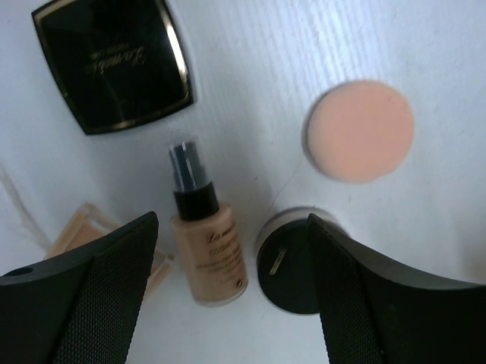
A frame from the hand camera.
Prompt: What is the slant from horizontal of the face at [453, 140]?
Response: around 0 degrees

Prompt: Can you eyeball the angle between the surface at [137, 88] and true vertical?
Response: around 88 degrees

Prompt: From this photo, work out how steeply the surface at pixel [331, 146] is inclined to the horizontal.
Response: around 4 degrees

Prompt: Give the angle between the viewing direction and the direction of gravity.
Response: around 17 degrees

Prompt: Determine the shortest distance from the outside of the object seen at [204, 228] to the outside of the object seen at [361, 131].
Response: around 54 millimeters

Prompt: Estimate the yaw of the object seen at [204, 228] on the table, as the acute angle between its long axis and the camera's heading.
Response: around 12 degrees

